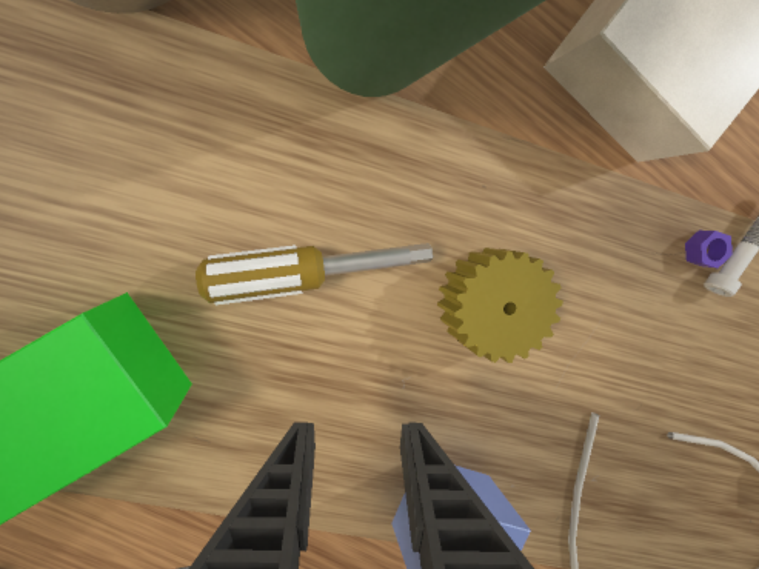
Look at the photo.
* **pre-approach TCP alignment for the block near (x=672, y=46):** right: 0.115 m; up: 0.107 m
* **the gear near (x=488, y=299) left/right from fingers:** right: 0.055 m
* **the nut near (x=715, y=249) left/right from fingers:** right: 0.177 m
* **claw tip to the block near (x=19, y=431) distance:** 0.113 m
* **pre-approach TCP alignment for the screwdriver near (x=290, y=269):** left: 0.026 m; up: 0.032 m
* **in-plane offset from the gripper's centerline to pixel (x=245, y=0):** left: 0.044 m; up: 0.122 m
